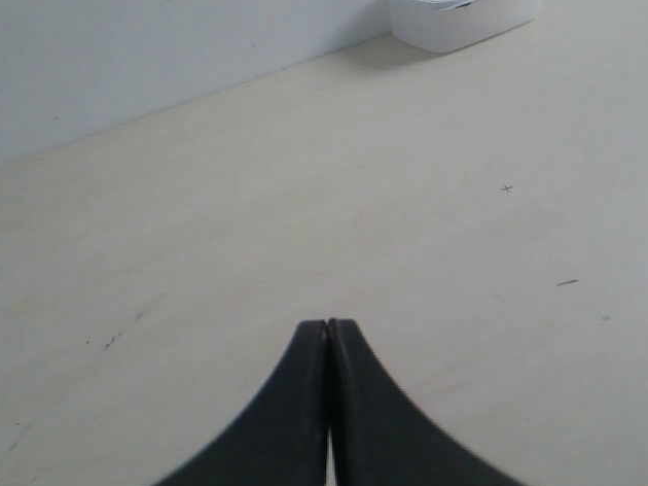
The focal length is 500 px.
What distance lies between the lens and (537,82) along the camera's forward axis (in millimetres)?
531

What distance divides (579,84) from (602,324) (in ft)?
1.03

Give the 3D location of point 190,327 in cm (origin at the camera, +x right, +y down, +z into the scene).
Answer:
(-9.1, 5.8, 35.1)

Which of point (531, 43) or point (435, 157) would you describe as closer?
point (435, 157)

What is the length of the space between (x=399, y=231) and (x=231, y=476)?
0.34 metres

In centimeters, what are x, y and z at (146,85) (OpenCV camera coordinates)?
(-22.0, -19.5, 62.5)

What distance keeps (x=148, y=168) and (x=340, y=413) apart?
0.50 metres

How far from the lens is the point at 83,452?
0.965 feet

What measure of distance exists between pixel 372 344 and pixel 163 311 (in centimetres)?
15.6

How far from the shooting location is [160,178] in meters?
0.51

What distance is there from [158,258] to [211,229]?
4.9cm

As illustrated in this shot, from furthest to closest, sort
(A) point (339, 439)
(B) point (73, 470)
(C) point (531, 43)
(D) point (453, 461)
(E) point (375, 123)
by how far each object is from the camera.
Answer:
(C) point (531, 43)
(E) point (375, 123)
(B) point (73, 470)
(A) point (339, 439)
(D) point (453, 461)

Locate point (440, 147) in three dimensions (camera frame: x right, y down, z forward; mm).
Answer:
(108, -88, 468)

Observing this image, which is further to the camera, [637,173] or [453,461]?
[637,173]

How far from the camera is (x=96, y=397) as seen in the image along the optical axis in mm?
321

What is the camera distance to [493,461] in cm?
25.2

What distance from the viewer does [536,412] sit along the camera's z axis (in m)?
0.27

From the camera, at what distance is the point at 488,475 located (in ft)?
0.20

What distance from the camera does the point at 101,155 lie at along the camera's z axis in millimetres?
576

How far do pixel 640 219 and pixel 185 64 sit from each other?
52.1 centimetres

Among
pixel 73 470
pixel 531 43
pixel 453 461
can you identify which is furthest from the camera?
pixel 531 43

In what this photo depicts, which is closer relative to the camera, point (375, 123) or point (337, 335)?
point (337, 335)

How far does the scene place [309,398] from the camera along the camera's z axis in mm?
83
